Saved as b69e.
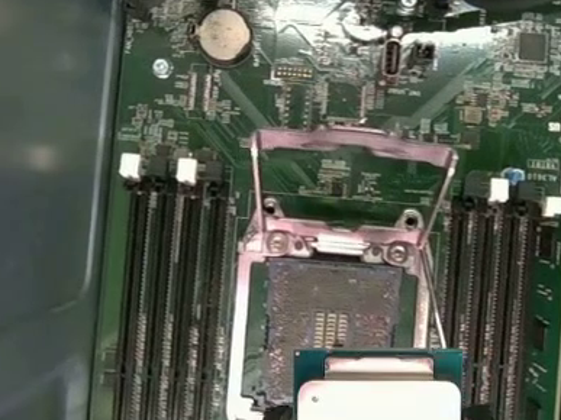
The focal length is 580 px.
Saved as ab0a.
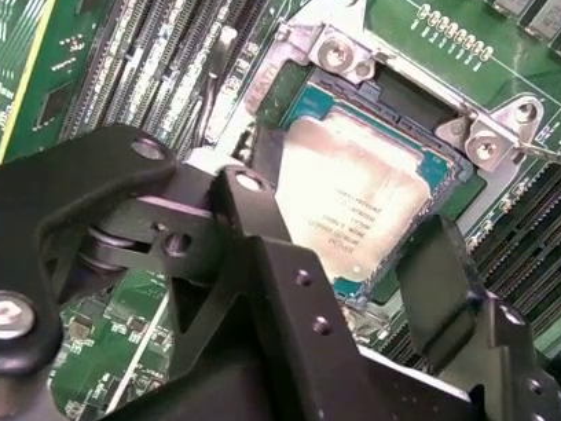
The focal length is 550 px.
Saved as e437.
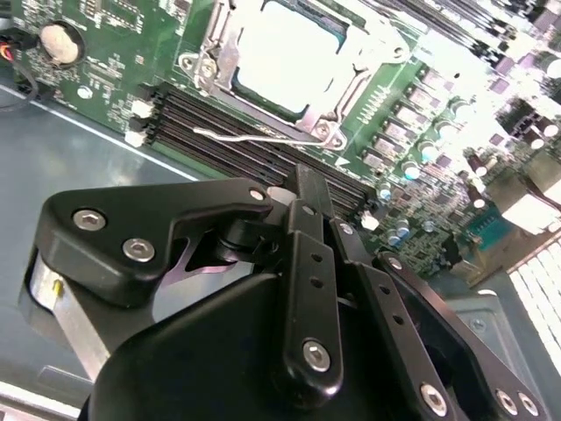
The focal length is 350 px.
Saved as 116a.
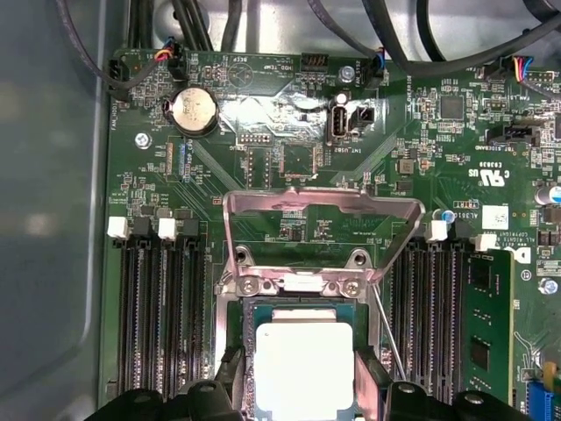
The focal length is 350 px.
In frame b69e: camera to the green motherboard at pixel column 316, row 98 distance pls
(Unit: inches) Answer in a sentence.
The depth is 9.0 inches.
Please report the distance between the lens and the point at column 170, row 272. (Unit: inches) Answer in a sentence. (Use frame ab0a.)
The camera is 4.3 inches from the point at column 170, row 272.
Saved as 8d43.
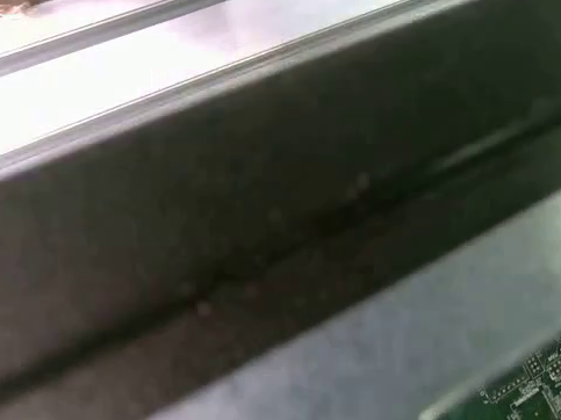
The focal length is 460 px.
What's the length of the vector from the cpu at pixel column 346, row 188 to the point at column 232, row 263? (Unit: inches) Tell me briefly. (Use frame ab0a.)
Looks like 2.3 inches.
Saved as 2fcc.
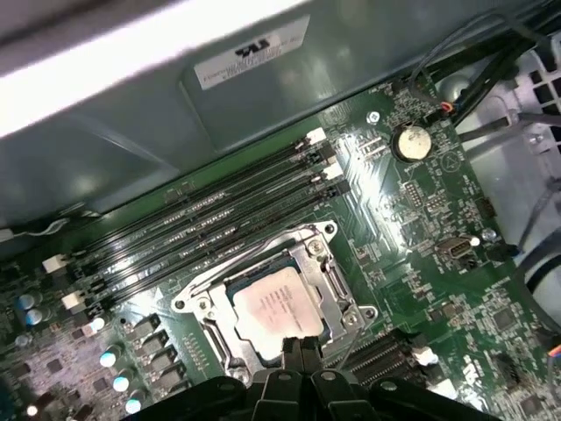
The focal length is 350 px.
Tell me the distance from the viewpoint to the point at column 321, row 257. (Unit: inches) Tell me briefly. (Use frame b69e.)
Roughly 8.8 inches.
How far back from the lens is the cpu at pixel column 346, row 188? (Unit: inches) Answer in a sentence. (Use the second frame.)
It's 5.8 inches away.
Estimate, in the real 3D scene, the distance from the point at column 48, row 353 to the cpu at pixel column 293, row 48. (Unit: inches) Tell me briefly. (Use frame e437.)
~6.4 inches
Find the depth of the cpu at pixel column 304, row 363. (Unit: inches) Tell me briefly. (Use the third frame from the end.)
Around 5.9 inches.
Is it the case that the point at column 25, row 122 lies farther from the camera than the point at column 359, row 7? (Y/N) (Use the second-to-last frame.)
N.
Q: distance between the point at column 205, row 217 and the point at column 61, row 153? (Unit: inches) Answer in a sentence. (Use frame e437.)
I'd say 5.8 inches.
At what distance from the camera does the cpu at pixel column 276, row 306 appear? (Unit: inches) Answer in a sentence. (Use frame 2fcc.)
The depth is 7.6 inches.
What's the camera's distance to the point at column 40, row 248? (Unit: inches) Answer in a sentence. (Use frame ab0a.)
It's roughly 3.0 inches from the lens.
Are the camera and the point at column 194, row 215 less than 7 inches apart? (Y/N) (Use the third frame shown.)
Y.
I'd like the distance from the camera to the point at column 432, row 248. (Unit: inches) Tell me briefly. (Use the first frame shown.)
Maybe 8.8 inches.
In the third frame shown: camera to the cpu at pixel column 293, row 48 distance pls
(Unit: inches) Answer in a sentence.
The depth is 6.7 inches.
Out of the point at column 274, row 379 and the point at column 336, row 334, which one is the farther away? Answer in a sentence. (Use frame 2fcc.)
The more distant is the point at column 336, row 334.
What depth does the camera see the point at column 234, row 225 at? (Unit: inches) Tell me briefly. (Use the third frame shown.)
Approximately 4.3 inches.
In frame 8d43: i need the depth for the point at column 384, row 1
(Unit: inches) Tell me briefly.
Looks like 9.5 inches.
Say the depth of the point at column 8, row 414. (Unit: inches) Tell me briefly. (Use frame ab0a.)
Looks like 2.5 inches.
